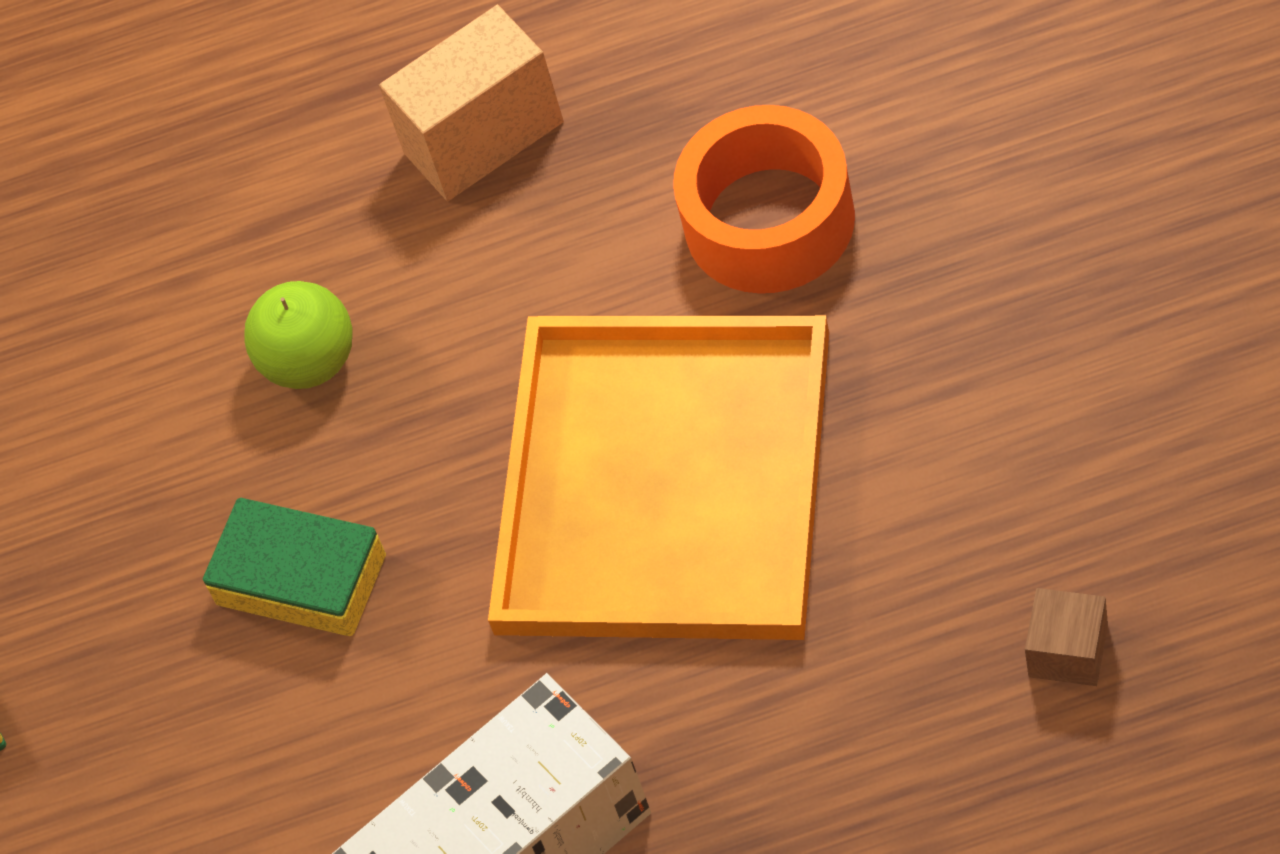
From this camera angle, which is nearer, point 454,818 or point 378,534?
point 454,818

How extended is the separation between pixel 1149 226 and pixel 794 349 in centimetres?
22.3

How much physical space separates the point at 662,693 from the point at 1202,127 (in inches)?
18.98

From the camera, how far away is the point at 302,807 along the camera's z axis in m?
1.975

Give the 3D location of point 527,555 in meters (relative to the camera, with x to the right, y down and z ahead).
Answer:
(-0.065, 0.074, 2.032)

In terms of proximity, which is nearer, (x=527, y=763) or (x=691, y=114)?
(x=527, y=763)

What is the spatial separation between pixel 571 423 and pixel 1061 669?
33.5cm

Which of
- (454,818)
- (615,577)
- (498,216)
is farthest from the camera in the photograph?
(498,216)

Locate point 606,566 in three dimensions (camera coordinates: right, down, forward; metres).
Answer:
(-0.019, 0.080, 2.020)

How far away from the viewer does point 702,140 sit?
2.107m

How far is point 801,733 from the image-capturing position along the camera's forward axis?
1950 millimetres

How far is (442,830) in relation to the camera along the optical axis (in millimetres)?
1873

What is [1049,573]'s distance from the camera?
1.977 meters

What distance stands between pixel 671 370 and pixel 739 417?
54 millimetres

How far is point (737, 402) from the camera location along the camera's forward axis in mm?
2062

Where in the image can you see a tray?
(662, 478)

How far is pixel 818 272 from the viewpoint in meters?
2.098

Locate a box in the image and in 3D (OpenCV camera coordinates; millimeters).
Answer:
(472, 102), at (-101, -195, 2119)

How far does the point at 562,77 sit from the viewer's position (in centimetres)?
220.8
